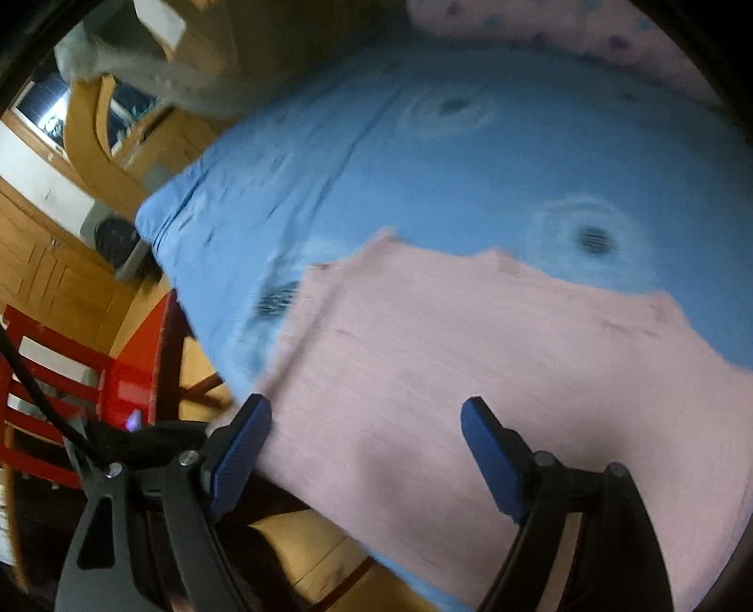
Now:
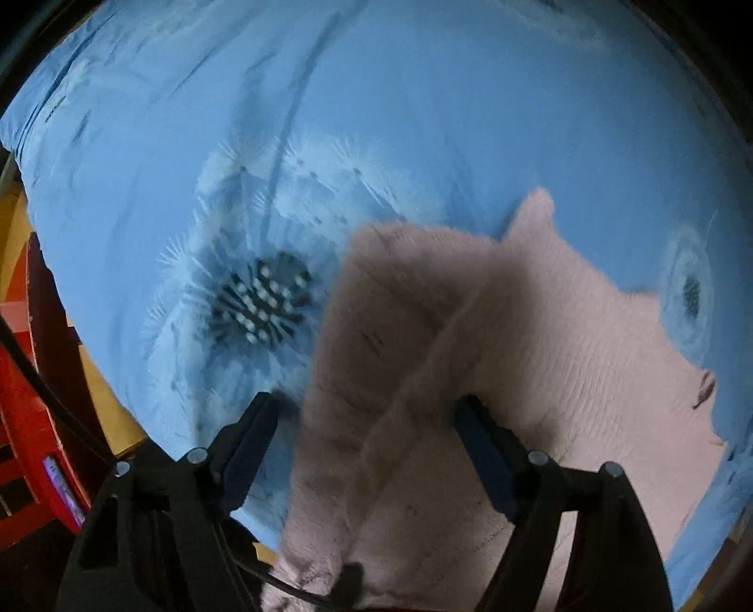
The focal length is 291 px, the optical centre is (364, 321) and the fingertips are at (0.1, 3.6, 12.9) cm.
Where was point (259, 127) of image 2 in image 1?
[291, 239]
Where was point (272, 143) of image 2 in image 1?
[296, 245]
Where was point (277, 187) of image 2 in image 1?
[296, 260]
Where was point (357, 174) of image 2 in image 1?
[325, 249]
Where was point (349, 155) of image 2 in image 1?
[324, 242]
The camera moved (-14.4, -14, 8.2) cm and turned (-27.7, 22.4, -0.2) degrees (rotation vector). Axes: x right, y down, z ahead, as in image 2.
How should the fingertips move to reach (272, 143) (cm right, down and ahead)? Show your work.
In image 1: (296, 245)
Lens distortion: large, but it has little effect on this depth
Without the rotation = (296, 245) rotated by (27.7, -22.4, 0.2) degrees = (98, 3)
Disparity in x = 98 − 272 = -174 px
Pixels from centre = 98 − 364 = -266 px
Depth = (focal length × move right − pixels from centre × move ahead) / disparity = (291 × (-14.4) − (-266) × 8.2) / (-174) = (-4190.4 − (-2181.2)) / (-174) = -2009.2 / (-174) = 11.5 cm
Right of the camera ≈ -4.4 cm
Down from the camera ≈ -8.5 cm
From the fingertips = (right, down, depth) − fingertips = (-4.4, -8.5, 11.5) − (0.1, 3.6, 12.9) = (-4.5, -12.1, -1.4) cm
Between the fingers? no
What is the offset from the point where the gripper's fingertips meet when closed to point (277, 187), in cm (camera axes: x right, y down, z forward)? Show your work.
In image 1: (296, 260)
Lens distortion: large, but it has little effect on this depth
Without the rotation = (296, 260) rotated by (27.7, -22.4, 0.2) degrees = (105, 36)
Disparity in x = 105 − 277 = -172 px
Pixels from centre = 105 − 364 = -259 px
Depth = (focal length × move right − pixels from centre × move ahead) / disparity = (291 × (-14.4) − (-259) × 8.2) / (-172) = (-4190.4 − (-2123.8)) / (-172) = -2066.6 / (-172) = 12.0 cm
Right of the camera ≈ -4.0 cm
Down from the camera ≈ -6.2 cm
From the fingertips = (right, down, depth) − fingertips = (-4.0, -6.2, 12.0) − (0.1, 3.6, 12.9) = (-4.1, -9.8, -0.9) cm
Between the fingers? no
